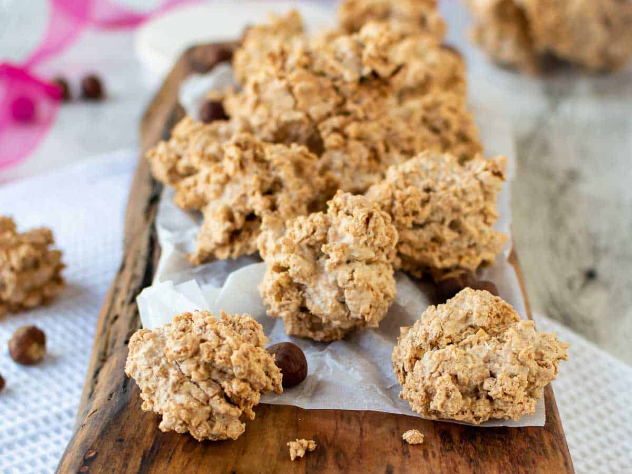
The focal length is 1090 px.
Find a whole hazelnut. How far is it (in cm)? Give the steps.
Location: (289, 363)
Edge pixels: (279, 342), (299, 383)
Size in the image = √((299 − 279)² + (383 − 342)²) = 46 px
True size ≈ 1.4 cm
Depth = focal length × true size / size in the image = 1090 × 1.4 / 46 = 33.2 cm
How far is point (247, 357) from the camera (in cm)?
32.0
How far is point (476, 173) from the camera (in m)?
0.38
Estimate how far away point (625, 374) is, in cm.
39.2
